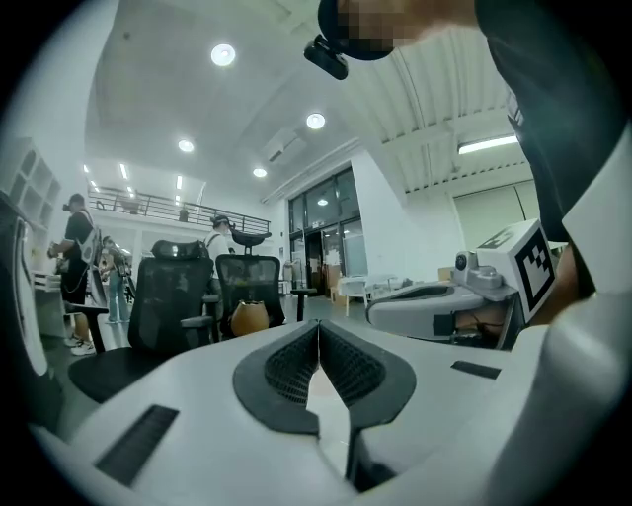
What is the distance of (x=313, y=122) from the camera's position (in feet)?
11.497

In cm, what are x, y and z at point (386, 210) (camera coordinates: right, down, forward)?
(183.2, -103.9, 364.4)

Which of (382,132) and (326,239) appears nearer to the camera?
(382,132)

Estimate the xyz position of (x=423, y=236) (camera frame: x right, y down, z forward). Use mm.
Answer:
(2515, -322, 3081)

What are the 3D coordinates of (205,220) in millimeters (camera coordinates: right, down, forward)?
(-4082, -1076, 4633)

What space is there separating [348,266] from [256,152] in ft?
17.280

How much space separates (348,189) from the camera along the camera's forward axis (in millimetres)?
4803

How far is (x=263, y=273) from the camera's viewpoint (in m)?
1.229

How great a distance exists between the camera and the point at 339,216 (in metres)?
4.895

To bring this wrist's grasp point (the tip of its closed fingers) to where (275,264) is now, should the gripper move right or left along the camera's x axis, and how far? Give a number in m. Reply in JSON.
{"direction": "left", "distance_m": 0.394}

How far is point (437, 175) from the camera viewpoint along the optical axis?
2.433m

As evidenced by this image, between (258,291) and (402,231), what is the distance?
3.534 meters

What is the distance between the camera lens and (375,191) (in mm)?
3827

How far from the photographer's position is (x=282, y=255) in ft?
20.110

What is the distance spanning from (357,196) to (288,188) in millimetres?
3192

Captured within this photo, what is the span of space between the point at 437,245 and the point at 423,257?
443 millimetres

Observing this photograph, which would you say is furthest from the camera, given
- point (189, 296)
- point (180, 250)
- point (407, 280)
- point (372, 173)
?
point (372, 173)

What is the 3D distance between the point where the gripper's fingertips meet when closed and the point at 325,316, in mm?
3152

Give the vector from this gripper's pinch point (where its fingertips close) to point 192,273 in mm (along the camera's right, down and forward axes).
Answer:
(-826, 98, 683)

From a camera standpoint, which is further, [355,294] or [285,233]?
[285,233]

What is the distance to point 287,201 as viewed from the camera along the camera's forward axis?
21.229ft

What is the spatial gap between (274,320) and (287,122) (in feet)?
16.963

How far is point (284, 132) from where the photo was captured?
3876 millimetres

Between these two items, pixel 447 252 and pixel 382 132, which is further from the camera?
pixel 447 252

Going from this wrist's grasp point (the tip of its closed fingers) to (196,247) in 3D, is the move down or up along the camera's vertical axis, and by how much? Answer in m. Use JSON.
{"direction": "up", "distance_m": 0.072}

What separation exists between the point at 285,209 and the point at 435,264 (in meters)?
5.805

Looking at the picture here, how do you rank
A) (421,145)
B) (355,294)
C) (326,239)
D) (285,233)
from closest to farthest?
(421,145)
(355,294)
(326,239)
(285,233)
